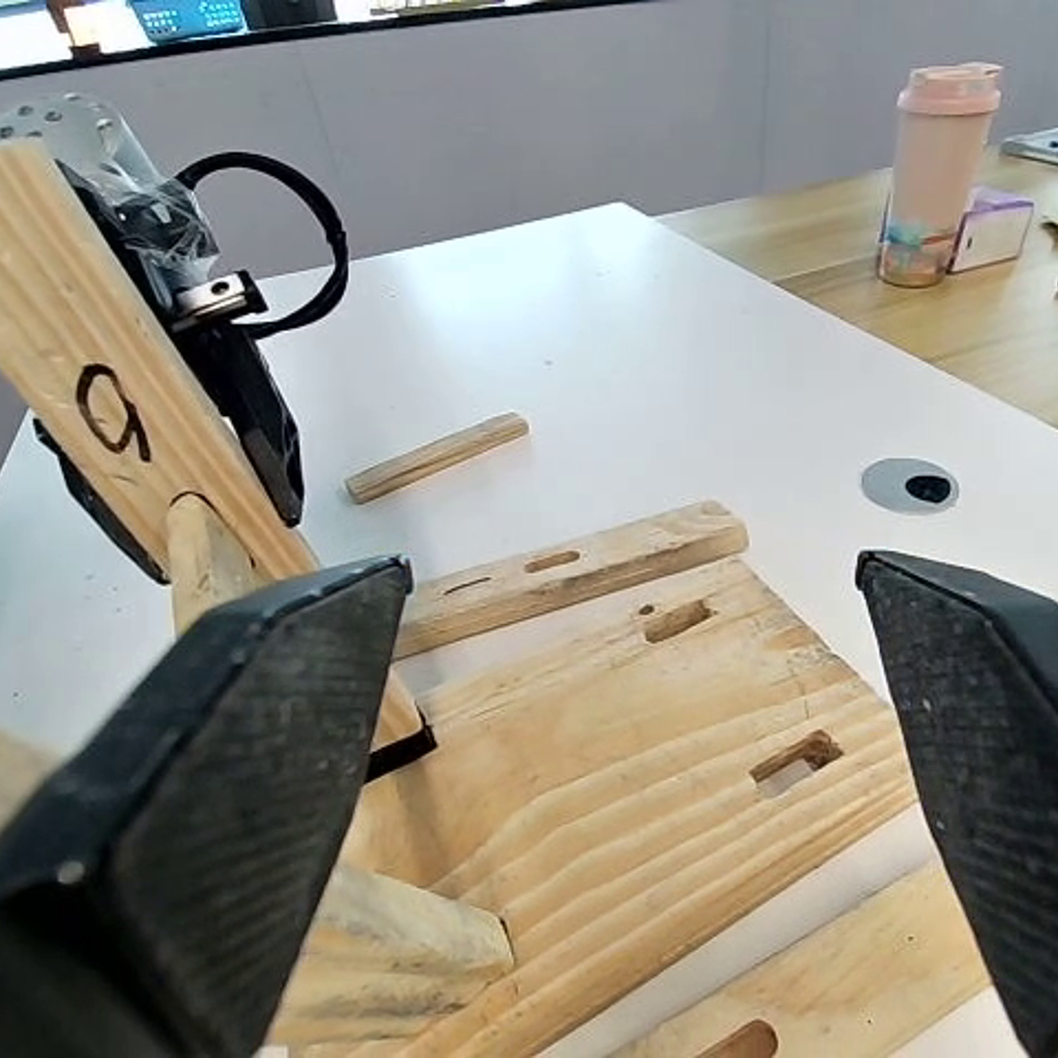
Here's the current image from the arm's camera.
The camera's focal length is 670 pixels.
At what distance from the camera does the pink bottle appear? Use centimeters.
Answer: 59.8 cm
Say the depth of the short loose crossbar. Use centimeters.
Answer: 47.7 cm
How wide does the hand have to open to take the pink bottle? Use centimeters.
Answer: 7.5 cm
